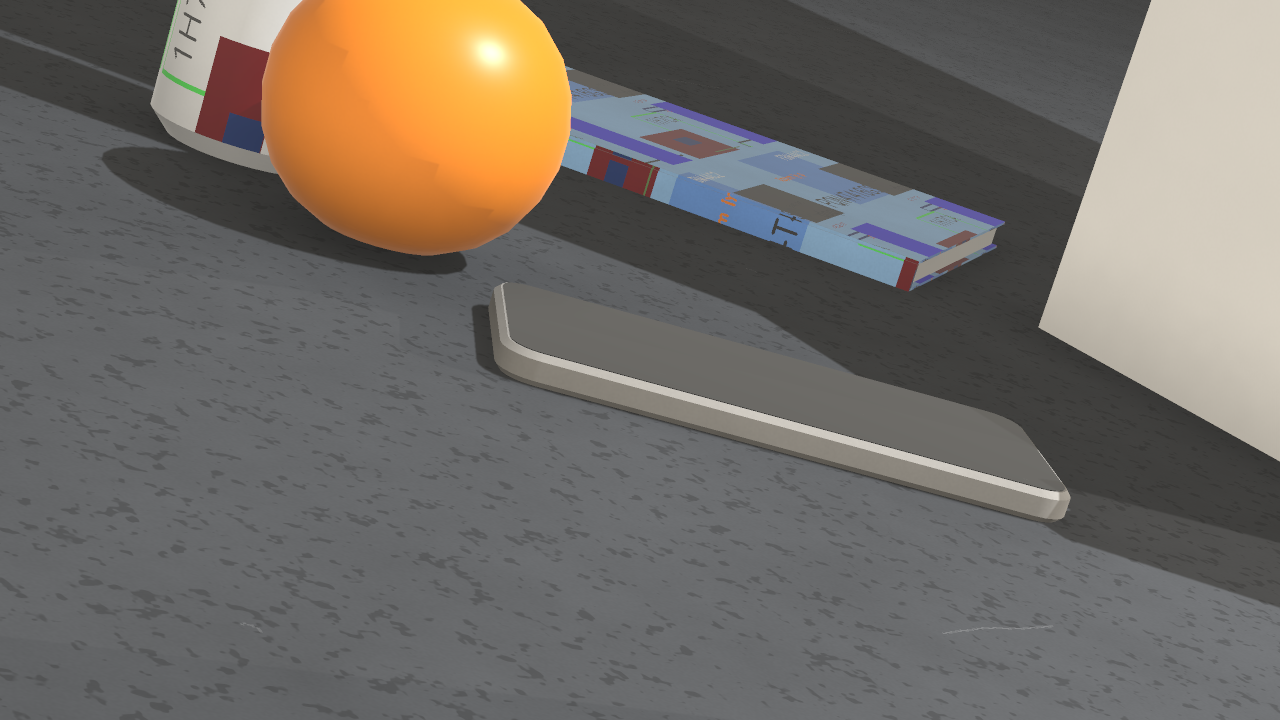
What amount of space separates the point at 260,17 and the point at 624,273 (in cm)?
12.8

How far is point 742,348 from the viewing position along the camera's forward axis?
72.6 centimetres

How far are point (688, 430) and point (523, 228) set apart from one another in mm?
182

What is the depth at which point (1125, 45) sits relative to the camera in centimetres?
219.4

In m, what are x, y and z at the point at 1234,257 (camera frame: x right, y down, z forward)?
(0.183, -0.032, 0.858)

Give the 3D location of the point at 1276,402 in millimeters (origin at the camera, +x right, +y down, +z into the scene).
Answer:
(191, 13, 838)

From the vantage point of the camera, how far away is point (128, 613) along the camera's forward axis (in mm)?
448

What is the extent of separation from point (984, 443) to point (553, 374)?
11.8 cm

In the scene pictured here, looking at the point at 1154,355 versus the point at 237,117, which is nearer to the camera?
the point at 237,117

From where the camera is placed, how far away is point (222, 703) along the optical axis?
42.5 centimetres

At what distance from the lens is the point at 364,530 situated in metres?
0.522

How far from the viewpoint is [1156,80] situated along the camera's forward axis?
35.20 inches

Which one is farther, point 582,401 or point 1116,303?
point 1116,303

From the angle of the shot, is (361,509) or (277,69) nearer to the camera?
(361,509)

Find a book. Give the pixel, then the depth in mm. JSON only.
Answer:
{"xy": [768, 187], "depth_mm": 968}

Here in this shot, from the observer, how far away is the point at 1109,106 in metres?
1.698

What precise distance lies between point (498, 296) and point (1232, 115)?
27.9 centimetres

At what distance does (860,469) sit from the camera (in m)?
0.670
